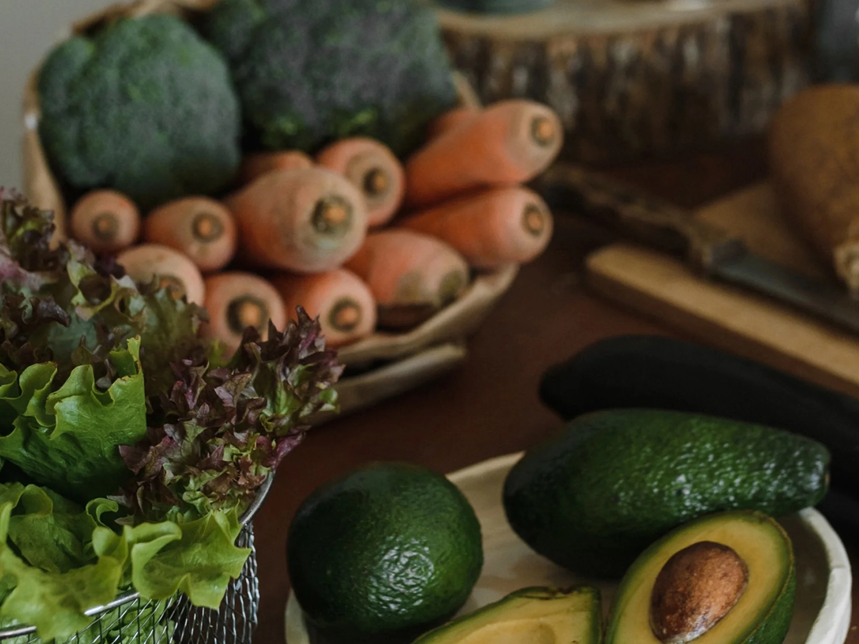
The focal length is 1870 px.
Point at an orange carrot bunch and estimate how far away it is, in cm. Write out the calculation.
Position in the image: (342, 227)
Opposite edges: (77, 240), (556, 153)
Size in the image = sqrt((556 - 77)^2 + (240 - 153)^2) = 487 px
True size: about 21.3 cm
Distance from the camera = focal length * true size / size in the image = 1870 * 21.3 / 487 = 81.8 cm
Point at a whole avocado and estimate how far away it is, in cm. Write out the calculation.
Position in the image: (650, 483)
Opposite edges: (504, 507), (826, 453)
Size in the image = sqrt((826 - 504)^2 + (507 - 453)^2) = 326 px
True size: about 12.0 cm
Distance from the camera = focal length * true size / size in the image = 1870 * 12.0 / 326 = 68.8 cm
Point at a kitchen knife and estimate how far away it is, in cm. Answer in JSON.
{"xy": [803, 292], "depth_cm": 87.1}
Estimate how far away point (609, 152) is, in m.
1.05
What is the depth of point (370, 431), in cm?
82.0
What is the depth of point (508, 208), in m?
0.83
